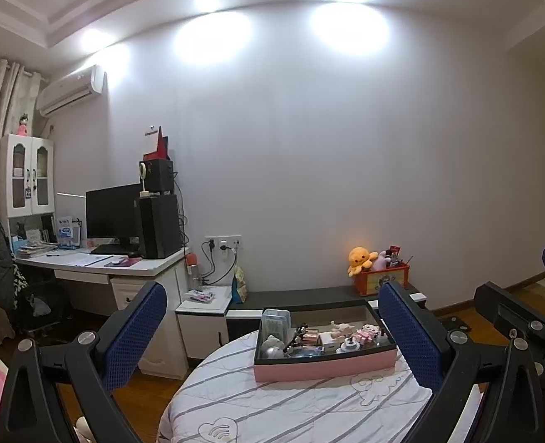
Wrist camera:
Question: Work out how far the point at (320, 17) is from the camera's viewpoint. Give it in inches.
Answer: 56.9

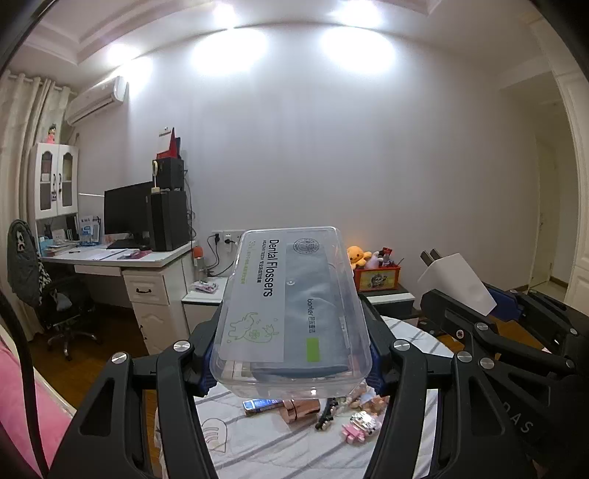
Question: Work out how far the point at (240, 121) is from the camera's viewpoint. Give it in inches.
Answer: 54.5

